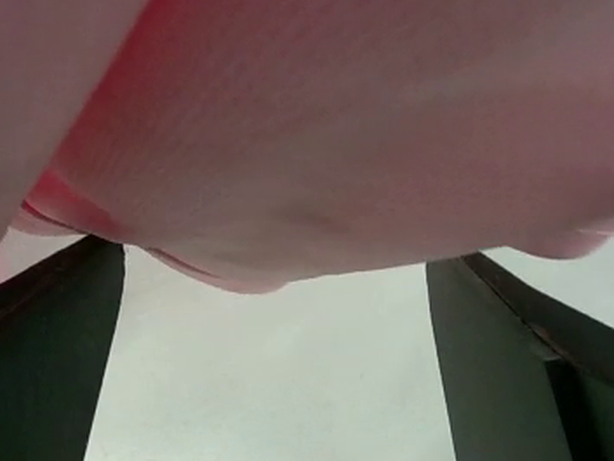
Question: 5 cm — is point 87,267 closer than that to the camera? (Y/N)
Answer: N

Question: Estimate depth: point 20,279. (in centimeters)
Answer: Maybe 11.3 cm.

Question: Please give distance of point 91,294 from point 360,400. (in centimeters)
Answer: Just about 22.4 cm.

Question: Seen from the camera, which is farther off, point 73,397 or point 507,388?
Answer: Point 73,397 is the more distant one.

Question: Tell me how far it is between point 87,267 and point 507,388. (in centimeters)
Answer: I'd say 7.7 cm.

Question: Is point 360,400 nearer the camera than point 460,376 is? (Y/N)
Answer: N

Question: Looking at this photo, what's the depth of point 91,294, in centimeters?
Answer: The depth is 13.0 cm.

